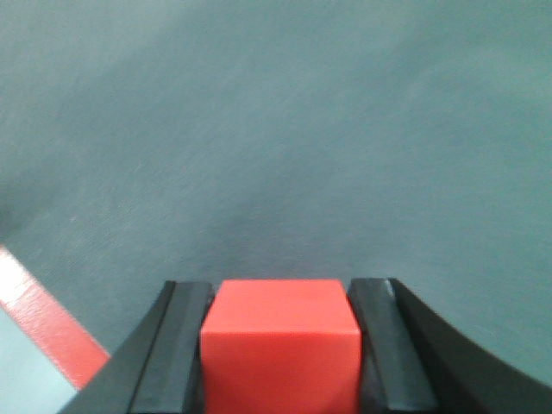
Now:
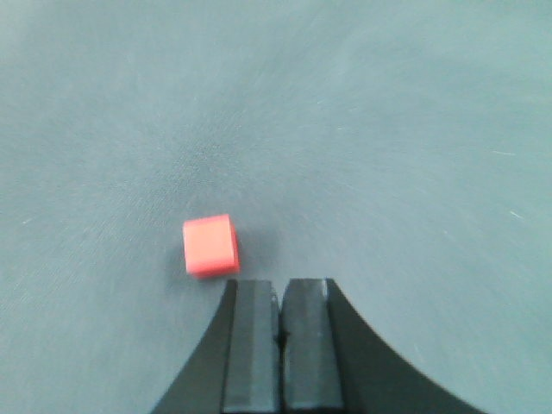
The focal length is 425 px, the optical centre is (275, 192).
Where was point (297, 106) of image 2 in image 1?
[389, 105]
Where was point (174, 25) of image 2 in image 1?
[283, 25]
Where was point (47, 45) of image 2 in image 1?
[170, 28]
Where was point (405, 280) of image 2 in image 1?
[484, 275]
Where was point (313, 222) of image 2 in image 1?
[396, 208]
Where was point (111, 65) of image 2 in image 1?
[224, 51]
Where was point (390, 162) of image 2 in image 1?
[477, 166]
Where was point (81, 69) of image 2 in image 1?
[197, 51]
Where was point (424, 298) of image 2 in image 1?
[503, 295]
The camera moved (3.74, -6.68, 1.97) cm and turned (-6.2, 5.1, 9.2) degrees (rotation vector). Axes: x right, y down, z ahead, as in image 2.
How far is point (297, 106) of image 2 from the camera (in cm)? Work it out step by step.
Same point in image 1: (389, 105)
Lens distortion: small
With the camera's turn undone = (389, 105) rotated by (6.2, -5.1, -9.2) degrees = (333, 44)
Parallax in y = 44 - 106 = -62 px
Pixels from centre = 44 - 192 = -148 px
Depth = (focal length · move down - pixels from centre · move ahead) / parallax = (425 · (-6.68) - (-148) · 1.97) / (-62) = (-2839 - (-291.56)) / (-62) = -2547.44 / (-62) = 41.1 cm
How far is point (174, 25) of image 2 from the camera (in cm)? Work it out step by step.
Same point in image 1: (283, 25)
Lens distortion: small
With the camera's turn undone = (283, 25) rotated by (6.2, -5.1, -9.2) degrees = (213, -28)
Parallax in y = -28 - 25 = -53 px
Pixels from centre = -28 - 192 = -220 px
Depth = (focal length · move down - pixels from centre · move ahead) / parallax = (425 · (-6.68) - (-220) · 1.97) / (-53) = (-2839 - (-433.4)) / (-53) = -2405.6 / (-53) = 45.4 cm
